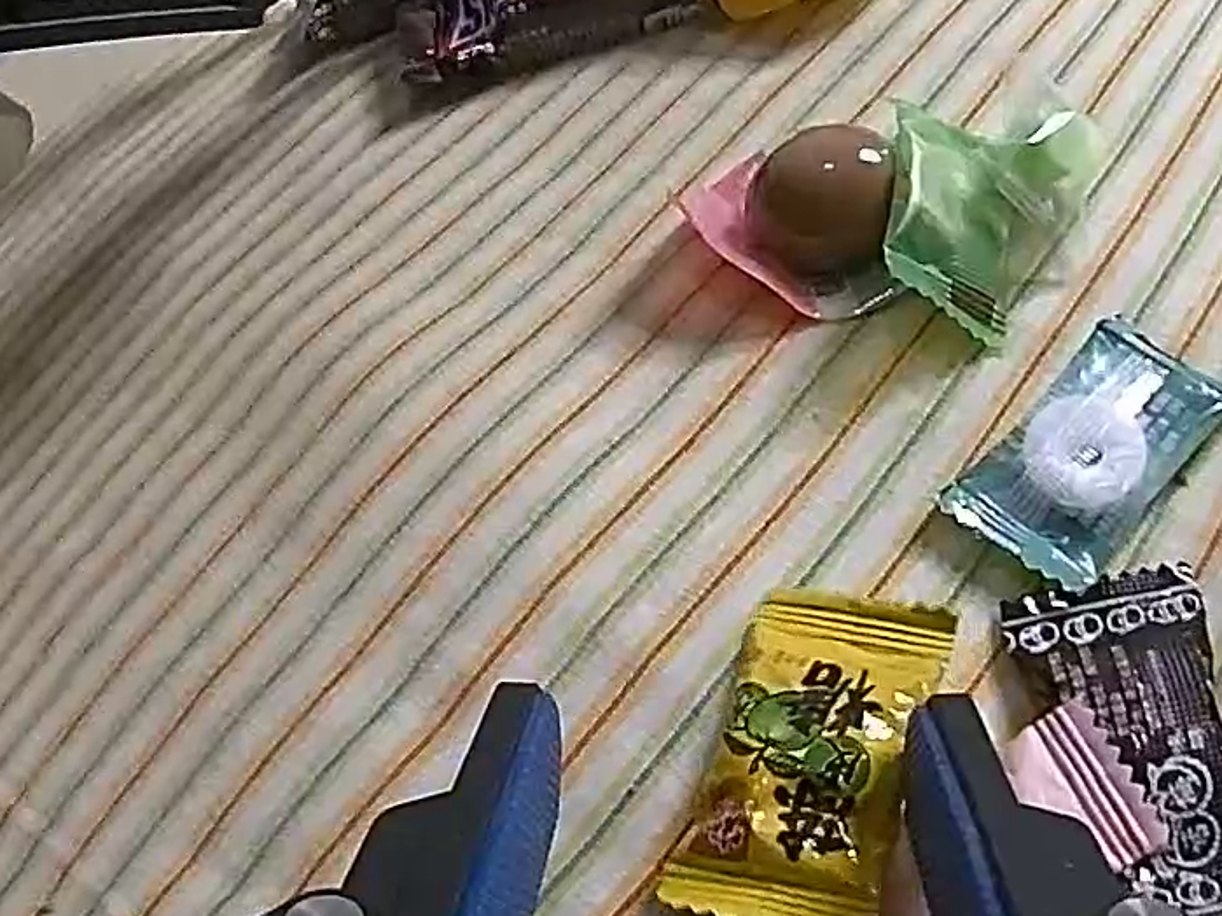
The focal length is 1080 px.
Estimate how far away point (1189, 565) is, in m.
0.140
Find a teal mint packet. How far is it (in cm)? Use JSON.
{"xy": [1091, 443], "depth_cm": 14.7}
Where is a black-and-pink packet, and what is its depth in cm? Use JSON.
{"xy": [1152, 742], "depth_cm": 11.9}
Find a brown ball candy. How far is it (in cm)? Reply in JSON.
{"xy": [826, 193], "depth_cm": 17.0}
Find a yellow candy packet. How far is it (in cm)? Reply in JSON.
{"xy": [803, 770], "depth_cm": 12.3}
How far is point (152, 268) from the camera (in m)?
0.215
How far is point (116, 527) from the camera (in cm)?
17.7
